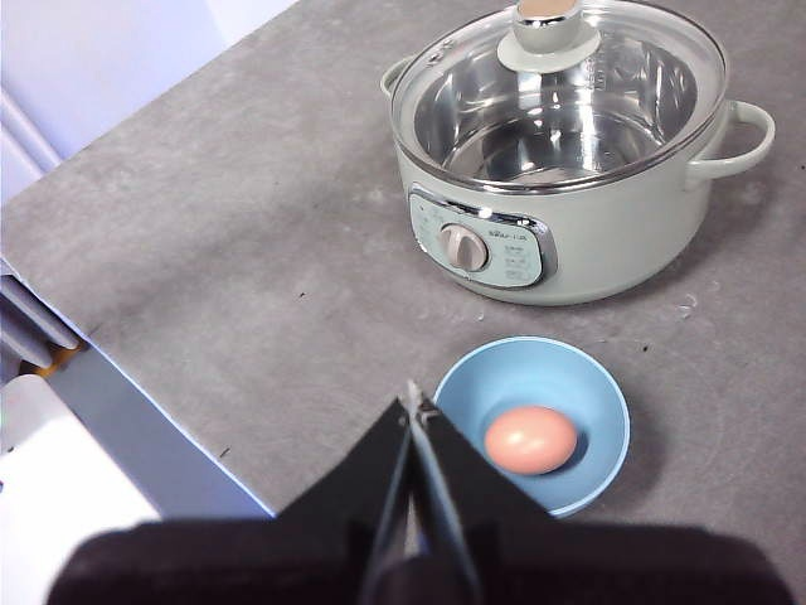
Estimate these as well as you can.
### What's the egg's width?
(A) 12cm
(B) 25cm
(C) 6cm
(C)

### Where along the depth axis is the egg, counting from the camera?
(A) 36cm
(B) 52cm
(A)

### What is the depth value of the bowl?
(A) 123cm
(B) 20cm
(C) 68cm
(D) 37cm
(D)

